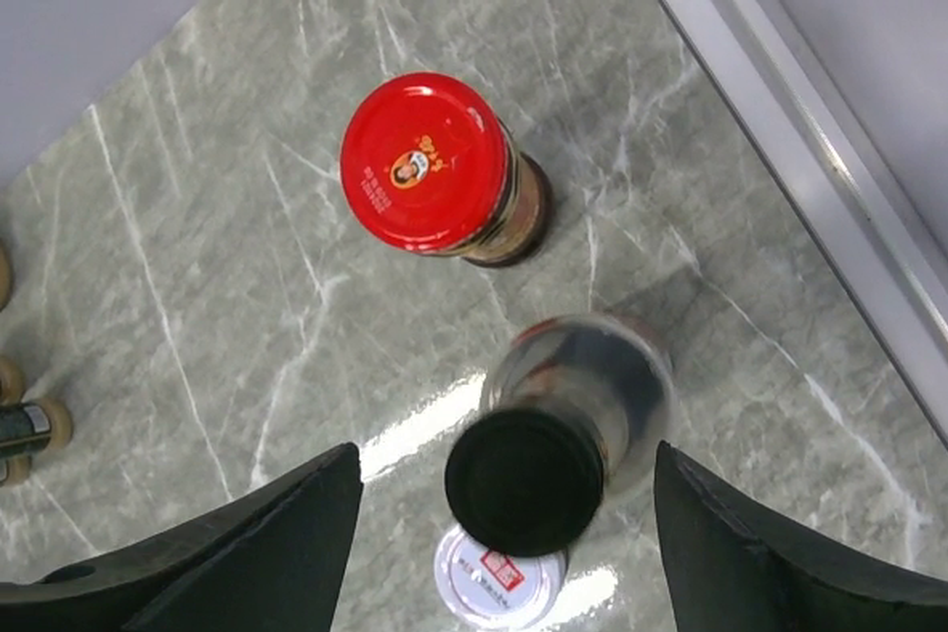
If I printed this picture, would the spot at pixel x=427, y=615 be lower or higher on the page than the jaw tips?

Lower.

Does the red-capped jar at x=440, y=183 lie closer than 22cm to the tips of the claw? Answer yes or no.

Yes.

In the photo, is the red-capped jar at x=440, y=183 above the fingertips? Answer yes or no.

Yes.

